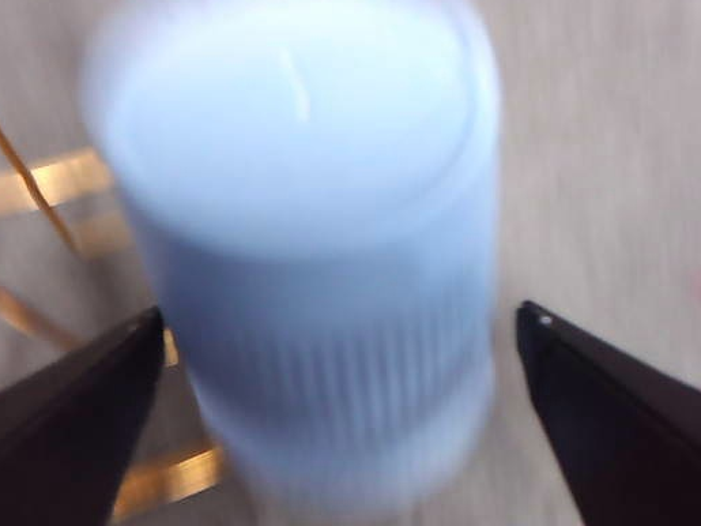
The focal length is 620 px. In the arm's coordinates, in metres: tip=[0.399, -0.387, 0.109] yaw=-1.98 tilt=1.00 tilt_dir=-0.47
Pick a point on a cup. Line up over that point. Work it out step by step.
Cup: pixel (305, 211)
Going straight down, the gripper lands at: (341, 325)
Error right in the picture ≈ -0.010 m
Error up in the picture ≈ -0.005 m (as if seen from straight overhead; perspective puts the point's pixel above the landing spot)
Picture right, in the arm's axes = (cos(yaw), sin(yaw)) = (cos(-1.98), sin(-1.98)) = (-0.398, -0.917)
Picture up, in the arm's axes = (-sin(yaw), cos(yaw)) = (0.917, -0.398)
Move = error right * picture right + error up * picture up = -0.010 * (-0.398, -0.917) + (-0.005) * (0.917, -0.398) = (-0.001, 0.011) m
Target = tip + move = (0.399, -0.387) + (-0.001, 0.011) = (0.398, -0.376) m
Distance to move = sqrt((-0.001)^2 + 0.011^2) = 0.011 m
Lined up to begin with (within 0.02 m)? 0.011 < 0.02, so yes
